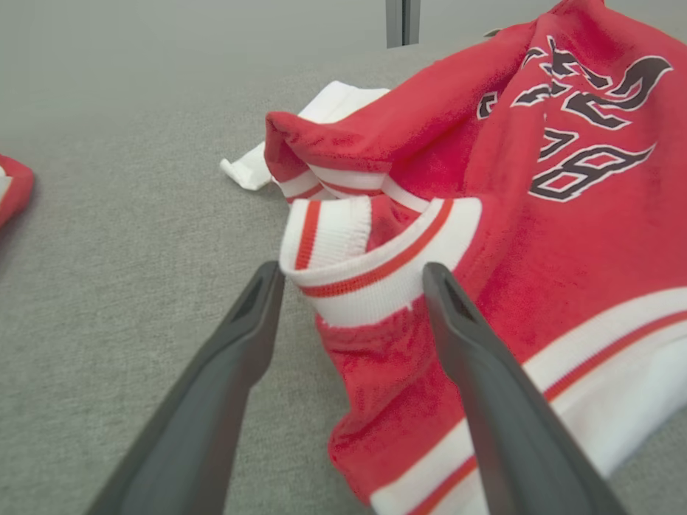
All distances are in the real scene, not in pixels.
What's the distance between pixel x=603, y=305 and pixel x=187, y=342? No need to be exact. Reply in plain English. My estimate is 0.16 m.
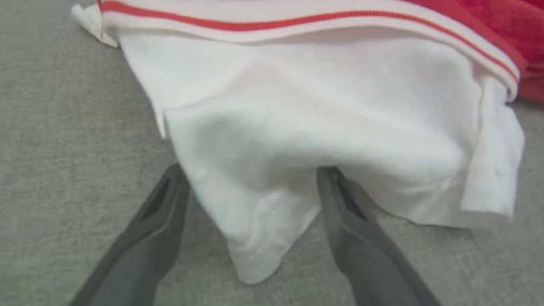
What's the distance between pixel x=454, y=305 and pixel x=526, y=163? No need to be exact. Reply in plain English. My estimate is 0.07 m.
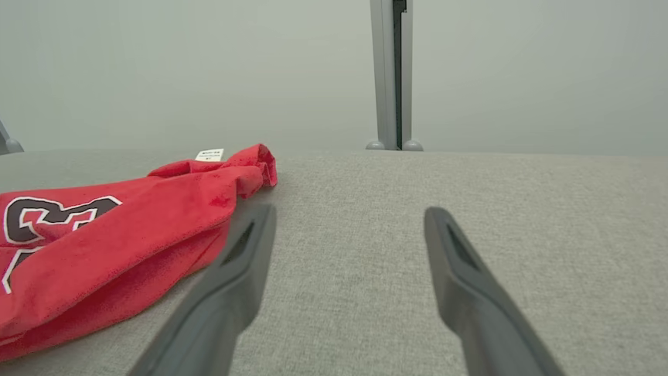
What's the distance between pixel x=283, y=263 and pixel x=330, y=84? No need to be exact. Reply in plain English. My estimate is 0.48 m.
